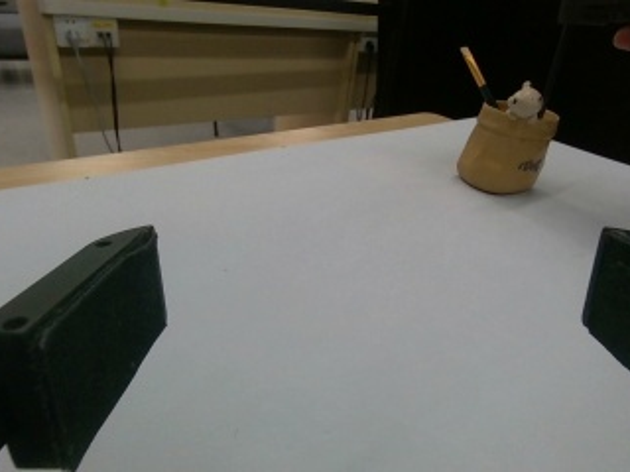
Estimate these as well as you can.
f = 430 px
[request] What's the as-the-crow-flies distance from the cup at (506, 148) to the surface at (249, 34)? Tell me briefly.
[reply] Straight line: 1.45 m.
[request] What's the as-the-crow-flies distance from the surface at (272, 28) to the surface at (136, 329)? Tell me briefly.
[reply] Straight line: 1.77 m.
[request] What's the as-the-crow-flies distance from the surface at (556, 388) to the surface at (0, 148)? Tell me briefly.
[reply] Straight line: 2.50 m.
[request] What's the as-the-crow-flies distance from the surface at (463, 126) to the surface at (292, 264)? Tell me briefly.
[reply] Straight line: 0.45 m.
